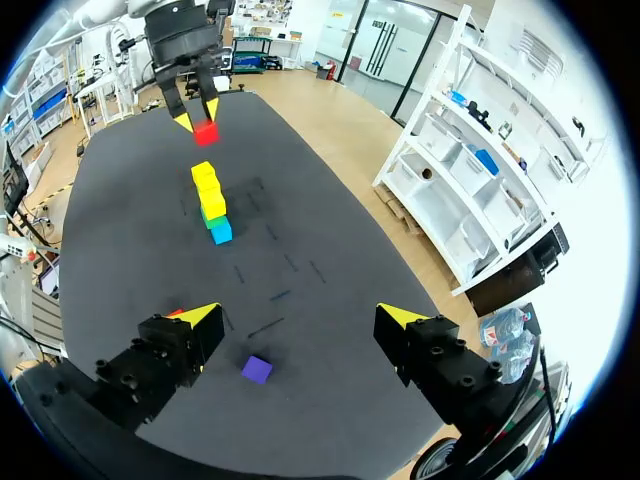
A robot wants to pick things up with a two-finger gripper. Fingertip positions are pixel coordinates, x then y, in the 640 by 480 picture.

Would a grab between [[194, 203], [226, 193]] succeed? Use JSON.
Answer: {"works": true}

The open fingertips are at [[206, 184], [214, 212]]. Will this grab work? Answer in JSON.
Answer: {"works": false, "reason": "too_narrow"}

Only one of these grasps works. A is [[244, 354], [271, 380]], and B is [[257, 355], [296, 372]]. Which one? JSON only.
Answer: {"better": "A", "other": "finger_hits_object"}

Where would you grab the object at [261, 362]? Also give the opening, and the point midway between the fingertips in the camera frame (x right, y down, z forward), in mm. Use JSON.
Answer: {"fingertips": [[239, 360], [274, 377]], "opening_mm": 52, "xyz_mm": [-67, 181, 234]}

